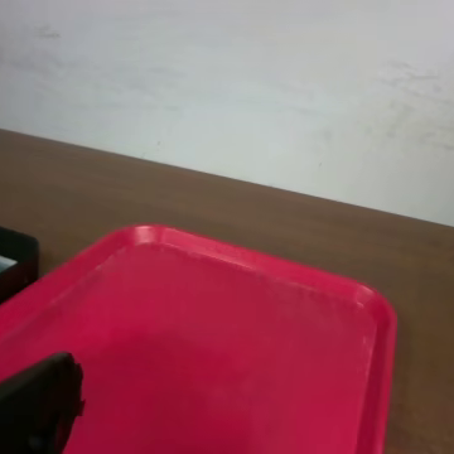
1. Relative to the gripper, how far over to the left or right is the red tray at (230, 342)?
0.036 m to the left
2. Please estimate how far the red tray at (230, 342) lies ahead of the gripper tips along its pointing axis.
0.196 m
